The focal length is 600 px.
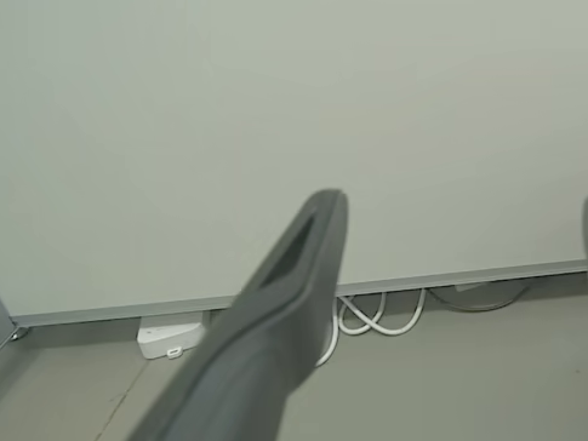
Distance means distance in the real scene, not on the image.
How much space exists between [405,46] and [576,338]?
0.444m

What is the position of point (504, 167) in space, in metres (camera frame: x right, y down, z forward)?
(0.252, -0.064, 0.693)

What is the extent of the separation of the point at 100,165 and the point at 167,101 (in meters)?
0.132

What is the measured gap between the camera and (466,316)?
32.96 inches

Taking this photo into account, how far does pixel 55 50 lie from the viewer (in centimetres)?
74.6

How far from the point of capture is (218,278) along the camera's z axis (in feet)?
2.881

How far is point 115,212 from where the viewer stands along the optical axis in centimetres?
85.2

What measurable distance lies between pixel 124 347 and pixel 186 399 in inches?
37.99

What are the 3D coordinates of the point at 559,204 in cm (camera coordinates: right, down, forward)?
(33.0, -1.9, 70.3)

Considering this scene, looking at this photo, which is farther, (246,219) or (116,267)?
(116,267)

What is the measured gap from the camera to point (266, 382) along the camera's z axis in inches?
3.16

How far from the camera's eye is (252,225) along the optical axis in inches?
32.22

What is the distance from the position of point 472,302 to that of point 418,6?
1.456ft

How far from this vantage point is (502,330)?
0.790 meters

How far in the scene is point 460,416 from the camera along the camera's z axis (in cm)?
69.7

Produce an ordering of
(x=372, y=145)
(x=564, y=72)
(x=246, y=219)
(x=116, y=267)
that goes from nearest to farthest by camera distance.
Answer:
(x=564, y=72), (x=372, y=145), (x=246, y=219), (x=116, y=267)

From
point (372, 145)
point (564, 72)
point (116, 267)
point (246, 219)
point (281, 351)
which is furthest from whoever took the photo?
point (116, 267)

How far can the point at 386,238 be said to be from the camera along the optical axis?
78.6 cm

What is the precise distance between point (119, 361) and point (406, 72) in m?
0.605

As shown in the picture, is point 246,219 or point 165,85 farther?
point 246,219

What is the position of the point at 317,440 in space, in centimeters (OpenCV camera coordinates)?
(2.8, 25.9, 73.6)

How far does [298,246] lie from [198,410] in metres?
0.032

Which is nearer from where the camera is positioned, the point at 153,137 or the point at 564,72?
the point at 564,72
